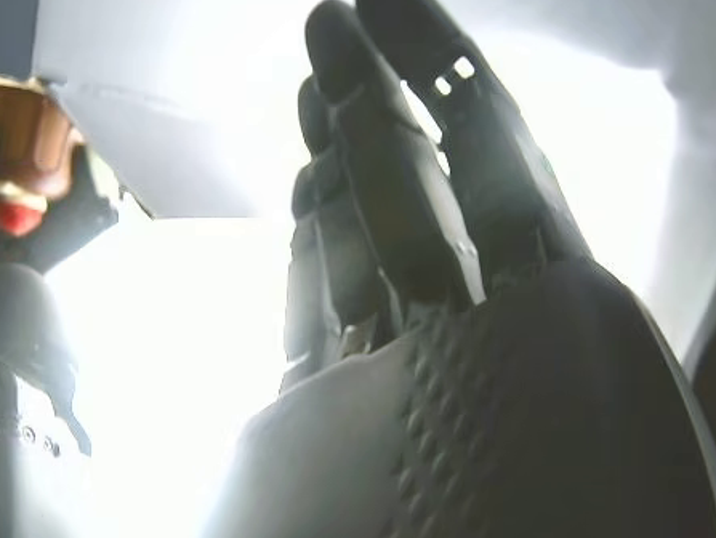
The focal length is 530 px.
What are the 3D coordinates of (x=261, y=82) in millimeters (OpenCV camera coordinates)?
(-44, -85, 238)

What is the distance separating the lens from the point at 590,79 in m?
0.302

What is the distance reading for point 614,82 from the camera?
0.296 metres

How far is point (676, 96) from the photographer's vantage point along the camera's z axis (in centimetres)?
28.3

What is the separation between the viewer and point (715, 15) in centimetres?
27.5

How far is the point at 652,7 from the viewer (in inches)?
11.27

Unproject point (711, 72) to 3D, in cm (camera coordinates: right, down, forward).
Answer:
(18.2, -10.1, 27.6)

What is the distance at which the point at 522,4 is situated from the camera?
1.046 ft

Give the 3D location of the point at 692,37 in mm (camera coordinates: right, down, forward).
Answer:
(174, -121, 279)

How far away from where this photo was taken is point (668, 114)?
0.286m

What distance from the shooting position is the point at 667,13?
28.4 cm

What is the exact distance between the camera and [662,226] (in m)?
0.291
